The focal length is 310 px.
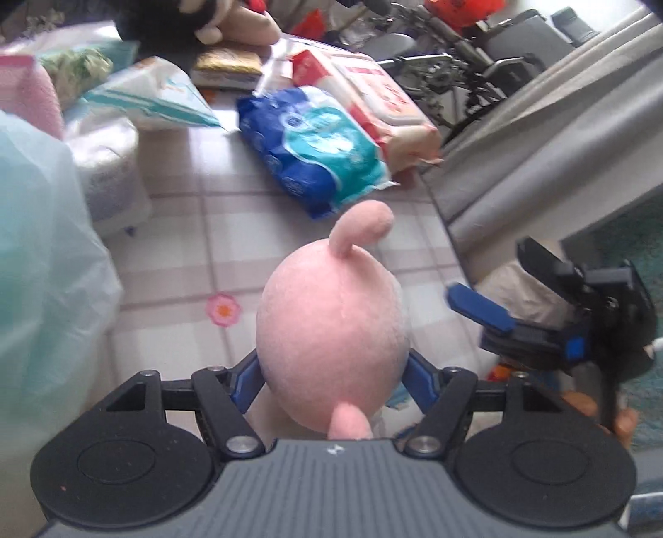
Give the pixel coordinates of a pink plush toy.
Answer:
[331, 331]

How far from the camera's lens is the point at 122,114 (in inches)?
5.09

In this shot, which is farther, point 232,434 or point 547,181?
point 547,181

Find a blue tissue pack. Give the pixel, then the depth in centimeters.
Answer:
(319, 145), 22.3 centimeters

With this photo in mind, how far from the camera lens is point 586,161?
64.7 cm

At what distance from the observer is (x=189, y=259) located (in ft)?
0.623

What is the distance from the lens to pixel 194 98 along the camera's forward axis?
0.535 feet

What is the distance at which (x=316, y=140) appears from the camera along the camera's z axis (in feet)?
0.738

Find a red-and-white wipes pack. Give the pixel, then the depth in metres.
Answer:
[373, 95], 0.286 metres

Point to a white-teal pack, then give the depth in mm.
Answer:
(153, 99), 139 mm

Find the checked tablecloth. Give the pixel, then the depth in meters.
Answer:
(174, 248), 0.186 meters

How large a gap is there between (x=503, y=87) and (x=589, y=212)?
0.567 metres

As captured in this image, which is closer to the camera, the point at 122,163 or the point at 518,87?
the point at 122,163

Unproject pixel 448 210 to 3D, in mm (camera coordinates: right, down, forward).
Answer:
(403, -269, 1050)

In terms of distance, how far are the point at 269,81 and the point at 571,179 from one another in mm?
926

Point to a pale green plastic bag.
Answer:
[42, 248]

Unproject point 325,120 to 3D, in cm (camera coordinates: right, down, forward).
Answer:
(-0.9, -13.7, 23.3)

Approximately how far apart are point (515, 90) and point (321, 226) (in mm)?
1191

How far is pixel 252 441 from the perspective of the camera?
0.205 ft

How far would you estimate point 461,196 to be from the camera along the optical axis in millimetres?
1004

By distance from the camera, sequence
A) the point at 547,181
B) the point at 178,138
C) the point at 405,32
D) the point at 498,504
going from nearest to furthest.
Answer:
the point at 498,504 → the point at 178,138 → the point at 547,181 → the point at 405,32

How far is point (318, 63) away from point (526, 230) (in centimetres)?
93.3

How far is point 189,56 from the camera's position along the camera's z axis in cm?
21.7
